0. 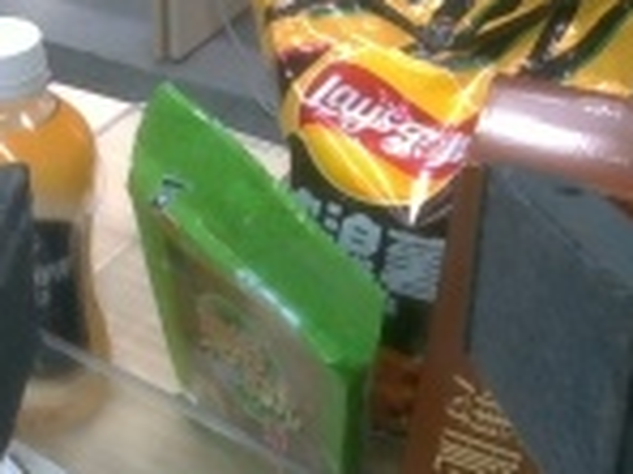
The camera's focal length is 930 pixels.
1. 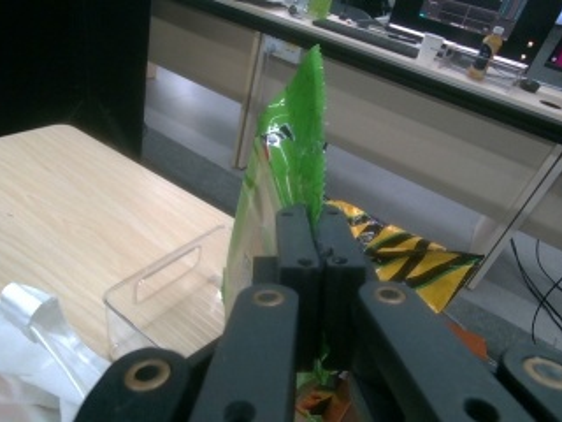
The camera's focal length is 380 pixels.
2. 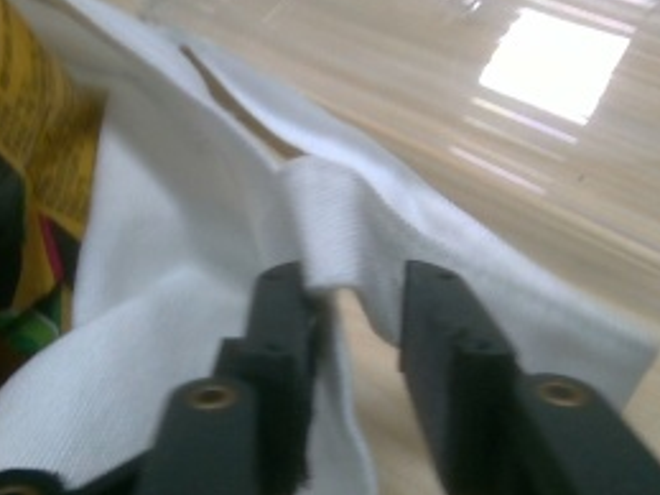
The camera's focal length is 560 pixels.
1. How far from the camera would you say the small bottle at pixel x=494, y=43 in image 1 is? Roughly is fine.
127 centimeters.
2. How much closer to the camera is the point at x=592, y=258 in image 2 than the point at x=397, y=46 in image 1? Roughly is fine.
119 centimeters.
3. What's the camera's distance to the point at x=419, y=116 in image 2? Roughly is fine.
21 centimeters.
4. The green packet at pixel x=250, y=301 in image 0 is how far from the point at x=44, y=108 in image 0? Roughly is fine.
10 centimeters.
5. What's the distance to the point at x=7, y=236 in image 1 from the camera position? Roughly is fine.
43 centimeters.
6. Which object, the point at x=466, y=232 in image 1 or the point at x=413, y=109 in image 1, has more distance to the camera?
The point at x=466, y=232 in image 1.
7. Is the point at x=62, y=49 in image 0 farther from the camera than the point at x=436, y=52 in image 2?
Yes.
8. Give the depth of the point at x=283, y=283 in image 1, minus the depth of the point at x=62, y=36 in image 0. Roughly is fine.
-191 centimeters.
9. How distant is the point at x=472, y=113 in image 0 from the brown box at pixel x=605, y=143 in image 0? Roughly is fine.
9 centimeters.
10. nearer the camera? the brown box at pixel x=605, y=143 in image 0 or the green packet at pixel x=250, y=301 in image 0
The brown box.
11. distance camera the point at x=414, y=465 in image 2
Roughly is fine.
15 centimeters.
